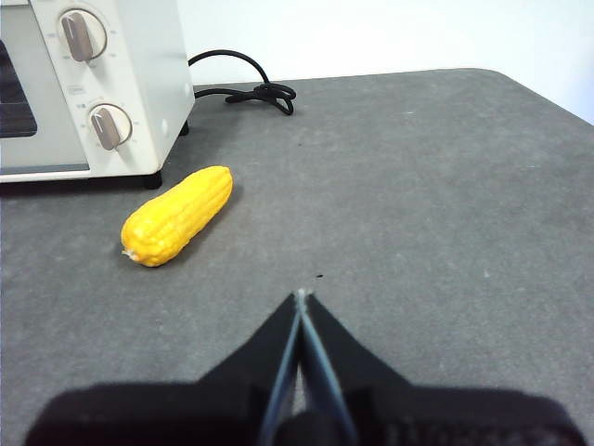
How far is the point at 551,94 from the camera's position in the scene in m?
0.795

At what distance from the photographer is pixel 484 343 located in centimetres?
25.9

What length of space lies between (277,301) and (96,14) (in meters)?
0.259

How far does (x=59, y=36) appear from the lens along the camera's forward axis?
1.077 ft

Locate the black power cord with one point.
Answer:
[270,91]

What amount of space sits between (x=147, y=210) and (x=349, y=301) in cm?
16.8

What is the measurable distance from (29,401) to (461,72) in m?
0.764

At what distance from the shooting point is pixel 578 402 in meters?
0.224

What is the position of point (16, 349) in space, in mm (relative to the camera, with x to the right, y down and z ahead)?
(-183, 81, 266)

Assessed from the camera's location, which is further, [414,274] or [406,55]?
[406,55]

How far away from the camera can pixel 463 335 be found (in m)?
0.264

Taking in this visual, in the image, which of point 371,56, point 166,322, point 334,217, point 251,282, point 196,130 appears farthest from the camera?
point 371,56

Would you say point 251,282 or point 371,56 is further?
point 371,56

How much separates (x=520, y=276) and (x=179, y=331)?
0.243 meters

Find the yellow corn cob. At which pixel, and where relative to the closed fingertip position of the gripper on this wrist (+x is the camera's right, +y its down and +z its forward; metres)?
(177, 216), offset (-0.099, -0.030, 0.193)

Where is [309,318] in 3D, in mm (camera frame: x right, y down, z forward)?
(1, 25, 109)

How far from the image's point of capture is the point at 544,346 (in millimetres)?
256

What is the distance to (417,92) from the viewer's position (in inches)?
26.21

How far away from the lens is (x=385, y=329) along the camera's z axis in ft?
0.887
